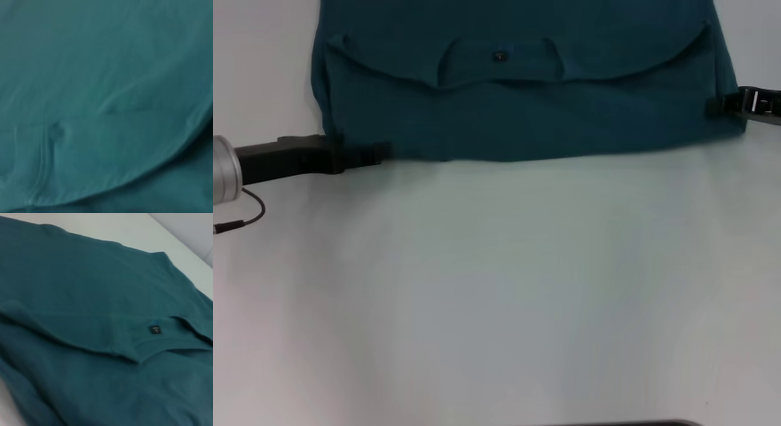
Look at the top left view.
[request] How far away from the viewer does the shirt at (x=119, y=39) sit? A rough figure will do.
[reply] Approx. 36 centimetres
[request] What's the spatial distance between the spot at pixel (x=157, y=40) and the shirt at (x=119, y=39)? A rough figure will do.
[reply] Approx. 4 centimetres
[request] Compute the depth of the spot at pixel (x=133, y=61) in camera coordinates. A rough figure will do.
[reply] Approx. 34 centimetres
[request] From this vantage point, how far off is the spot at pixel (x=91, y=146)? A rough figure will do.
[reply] Approx. 31 centimetres
